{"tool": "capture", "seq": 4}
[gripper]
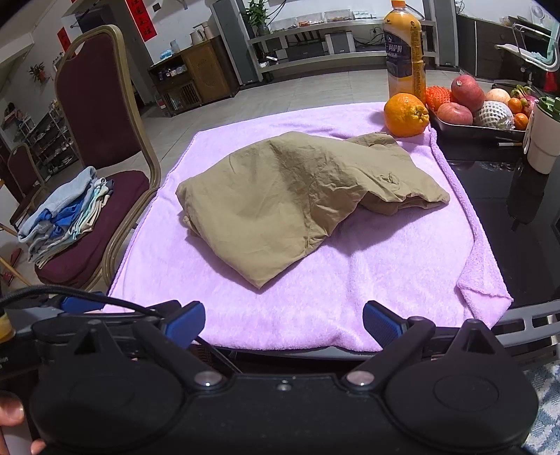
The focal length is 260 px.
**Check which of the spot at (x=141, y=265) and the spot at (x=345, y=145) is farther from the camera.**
spot at (x=141, y=265)

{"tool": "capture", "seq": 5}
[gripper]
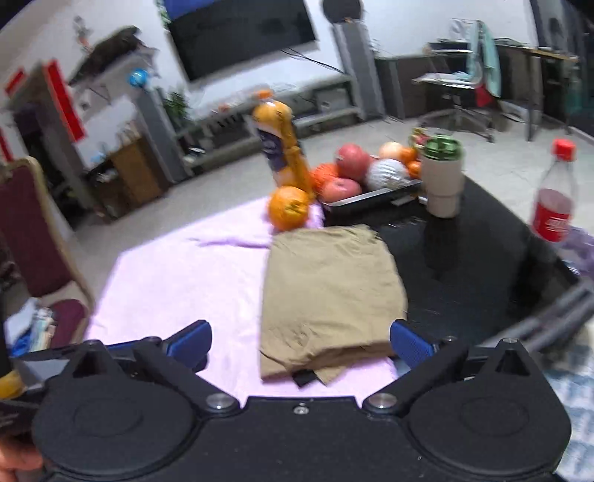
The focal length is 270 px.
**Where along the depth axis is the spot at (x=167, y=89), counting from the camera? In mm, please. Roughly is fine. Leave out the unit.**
2057

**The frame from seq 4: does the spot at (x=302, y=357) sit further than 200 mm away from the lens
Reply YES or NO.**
YES

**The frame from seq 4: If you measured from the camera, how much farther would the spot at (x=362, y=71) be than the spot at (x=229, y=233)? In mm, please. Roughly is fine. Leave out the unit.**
1522

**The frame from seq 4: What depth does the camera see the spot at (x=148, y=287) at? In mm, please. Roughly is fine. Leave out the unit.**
408

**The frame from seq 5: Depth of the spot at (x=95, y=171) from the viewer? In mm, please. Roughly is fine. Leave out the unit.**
2093

